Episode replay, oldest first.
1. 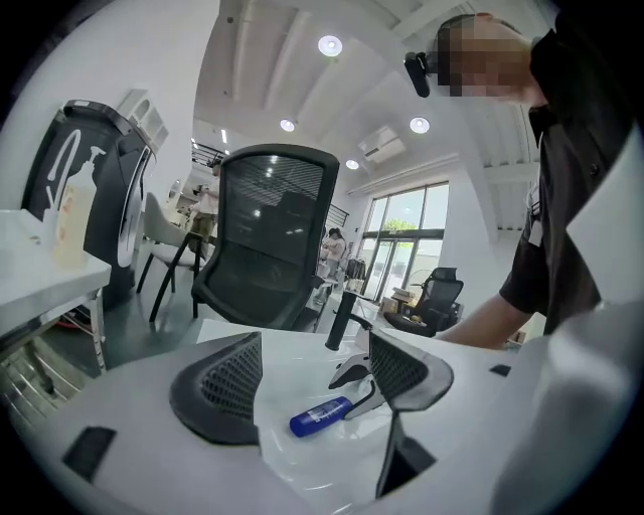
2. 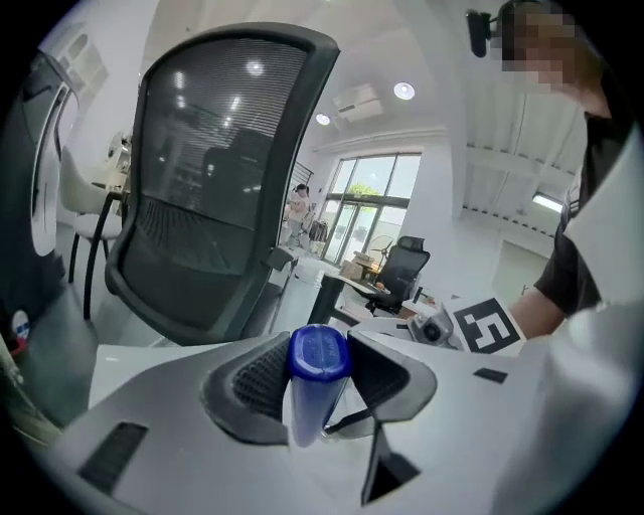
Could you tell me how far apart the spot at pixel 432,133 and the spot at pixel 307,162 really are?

approximately 4.40 m

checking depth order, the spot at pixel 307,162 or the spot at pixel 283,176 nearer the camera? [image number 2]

the spot at pixel 283,176

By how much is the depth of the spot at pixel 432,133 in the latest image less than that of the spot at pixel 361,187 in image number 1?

2.97 m

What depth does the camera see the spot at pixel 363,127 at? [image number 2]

approximately 4.07 m

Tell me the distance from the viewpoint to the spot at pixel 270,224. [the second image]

approximately 0.24 m

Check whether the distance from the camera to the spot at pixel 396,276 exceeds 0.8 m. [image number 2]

yep

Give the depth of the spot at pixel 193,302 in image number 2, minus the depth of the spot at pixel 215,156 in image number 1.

-4.17 m

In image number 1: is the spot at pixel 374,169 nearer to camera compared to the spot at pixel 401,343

nope

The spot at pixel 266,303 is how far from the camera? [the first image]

approximately 0.46 m

